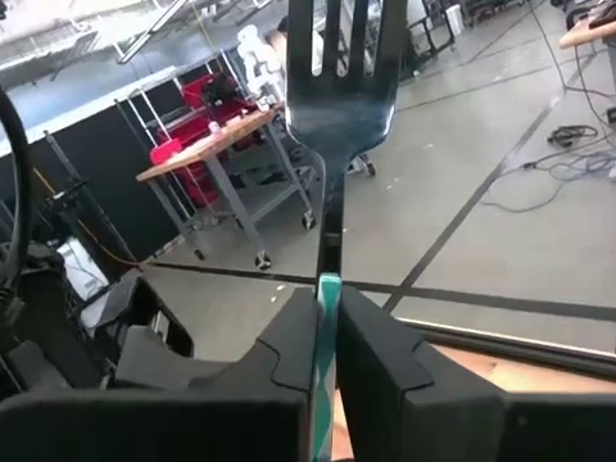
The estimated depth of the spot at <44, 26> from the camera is four hundred five centimetres.
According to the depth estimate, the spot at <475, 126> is three hundred eighty-two centimetres from the camera.
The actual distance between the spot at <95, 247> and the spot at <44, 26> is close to two hundred thirty-one centimetres.
